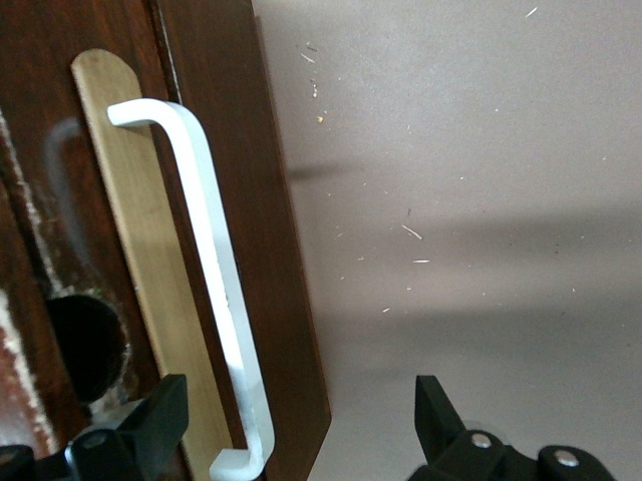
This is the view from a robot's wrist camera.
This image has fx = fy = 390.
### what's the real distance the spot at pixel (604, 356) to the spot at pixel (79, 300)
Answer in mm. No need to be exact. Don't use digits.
three hundred ten millimetres

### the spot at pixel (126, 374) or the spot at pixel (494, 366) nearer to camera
the spot at pixel (126, 374)

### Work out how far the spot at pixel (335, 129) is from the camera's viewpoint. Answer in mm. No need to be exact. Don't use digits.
two hundred seventy-eight millimetres

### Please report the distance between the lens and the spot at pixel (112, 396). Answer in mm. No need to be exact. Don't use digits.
one hundred thirty-four millimetres

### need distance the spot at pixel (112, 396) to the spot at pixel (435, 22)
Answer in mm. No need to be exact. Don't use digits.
two hundred sixty-two millimetres

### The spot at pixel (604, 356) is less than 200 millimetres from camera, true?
no

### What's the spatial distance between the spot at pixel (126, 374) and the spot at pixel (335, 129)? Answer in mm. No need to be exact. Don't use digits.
two hundred five millimetres

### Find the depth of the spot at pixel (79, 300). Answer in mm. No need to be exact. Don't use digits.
one hundred twenty-six millimetres

